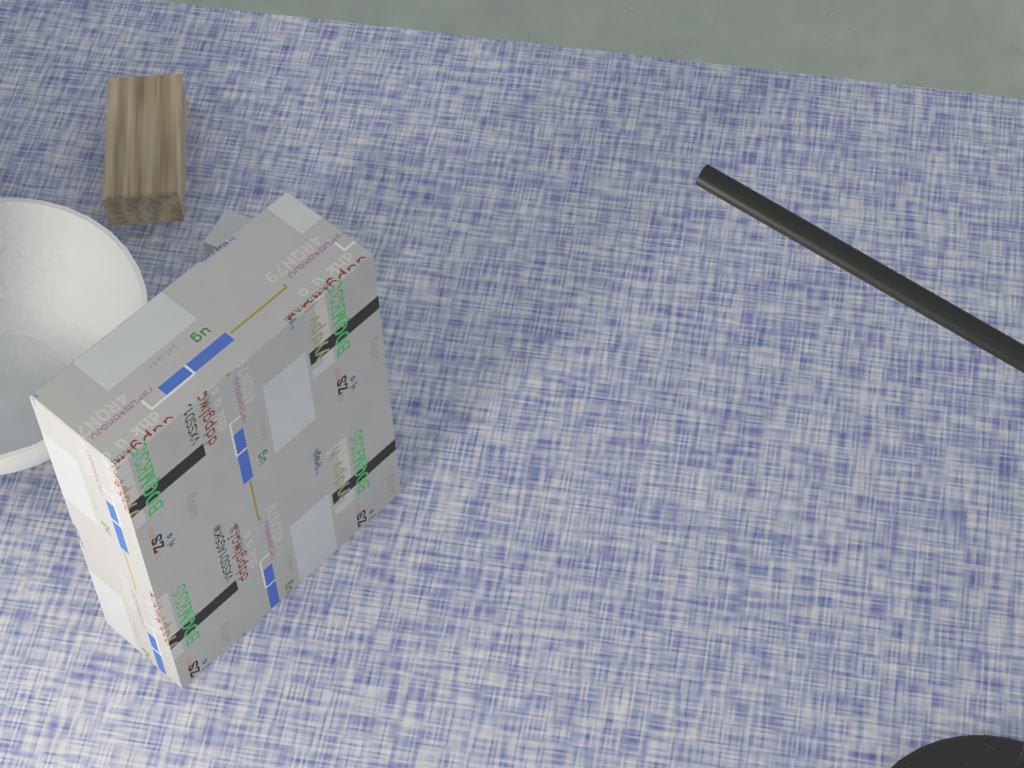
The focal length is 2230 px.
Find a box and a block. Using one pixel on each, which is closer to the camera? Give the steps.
Box: pixel (227, 436), depth ≈ 106.5 cm
Block: pixel (145, 150), depth ≈ 136.3 cm
Depths: 106.5 < 136.3
Answer: box
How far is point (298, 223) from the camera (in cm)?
108.6
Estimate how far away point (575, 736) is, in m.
1.155
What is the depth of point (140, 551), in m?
1.064
